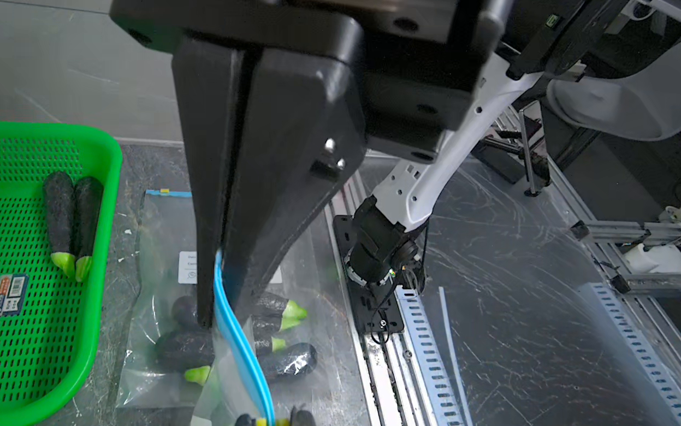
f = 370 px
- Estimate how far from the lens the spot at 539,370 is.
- 58.3 cm
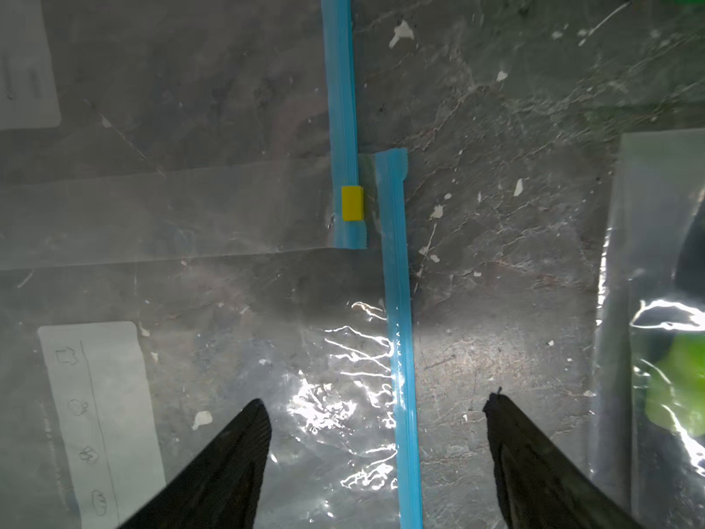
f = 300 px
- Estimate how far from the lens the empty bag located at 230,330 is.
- 15.1 cm
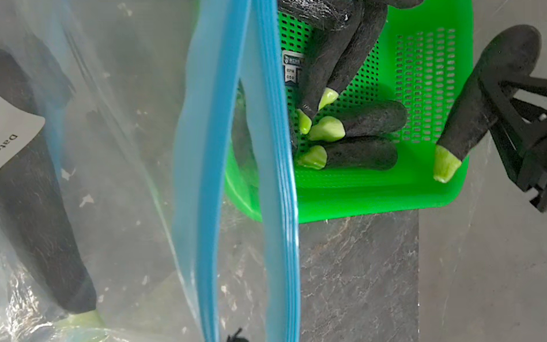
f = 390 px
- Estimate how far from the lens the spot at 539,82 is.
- 33.2 cm
